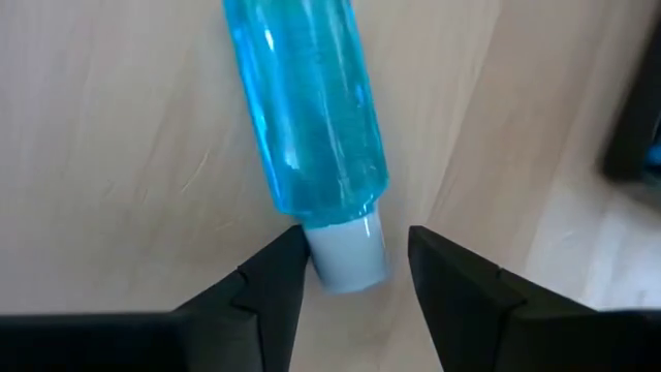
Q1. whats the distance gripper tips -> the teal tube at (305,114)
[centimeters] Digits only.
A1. 4.7

